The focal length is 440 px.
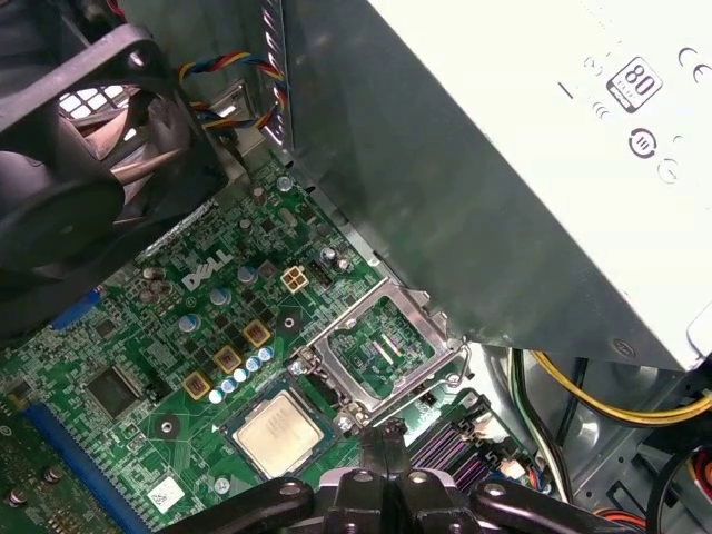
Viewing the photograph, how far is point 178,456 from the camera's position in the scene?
207 mm

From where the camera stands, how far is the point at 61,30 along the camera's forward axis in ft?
0.270

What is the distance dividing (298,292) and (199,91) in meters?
0.100

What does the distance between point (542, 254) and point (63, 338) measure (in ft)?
0.694

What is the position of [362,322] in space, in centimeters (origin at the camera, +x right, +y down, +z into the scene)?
(0.4, 2.5, 22.4)

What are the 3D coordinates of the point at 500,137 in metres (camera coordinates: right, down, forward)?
(0.030, -0.028, 0.090)

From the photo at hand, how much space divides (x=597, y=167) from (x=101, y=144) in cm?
12.7

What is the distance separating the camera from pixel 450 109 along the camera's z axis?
9.3cm

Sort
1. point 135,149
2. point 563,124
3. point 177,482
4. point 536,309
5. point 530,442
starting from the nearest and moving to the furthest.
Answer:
point 563,124
point 536,309
point 135,149
point 177,482
point 530,442

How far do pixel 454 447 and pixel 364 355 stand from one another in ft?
0.210

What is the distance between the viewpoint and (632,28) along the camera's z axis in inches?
3.75

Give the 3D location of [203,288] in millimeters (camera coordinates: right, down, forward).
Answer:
(-74, 8, 217)

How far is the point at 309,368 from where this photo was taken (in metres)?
0.215

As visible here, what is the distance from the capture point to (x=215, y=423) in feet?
0.691

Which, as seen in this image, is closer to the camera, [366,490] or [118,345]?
[366,490]

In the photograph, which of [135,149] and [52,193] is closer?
[52,193]

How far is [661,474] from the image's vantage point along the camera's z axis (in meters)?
0.177

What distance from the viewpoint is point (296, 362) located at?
216 mm

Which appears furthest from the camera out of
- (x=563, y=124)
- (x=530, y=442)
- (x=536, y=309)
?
(x=530, y=442)

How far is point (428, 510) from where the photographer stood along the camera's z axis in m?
0.089

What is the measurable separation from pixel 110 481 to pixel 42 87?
0.618 feet

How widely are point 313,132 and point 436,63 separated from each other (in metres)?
0.098

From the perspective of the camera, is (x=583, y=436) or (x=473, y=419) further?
(x=583, y=436)
